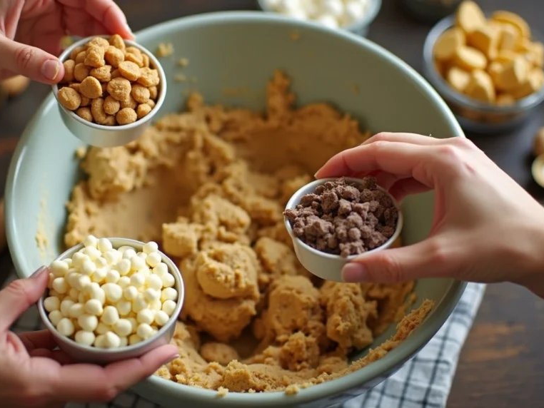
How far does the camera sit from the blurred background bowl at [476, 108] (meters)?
0.809 m.
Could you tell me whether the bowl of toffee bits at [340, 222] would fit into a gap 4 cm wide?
No.
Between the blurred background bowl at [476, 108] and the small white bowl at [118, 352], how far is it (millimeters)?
397 mm.
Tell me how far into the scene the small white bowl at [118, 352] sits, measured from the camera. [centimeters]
57.1 cm.
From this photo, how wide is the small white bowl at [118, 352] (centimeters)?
8.1 cm.
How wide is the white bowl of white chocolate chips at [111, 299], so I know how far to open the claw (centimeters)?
8.6 cm.
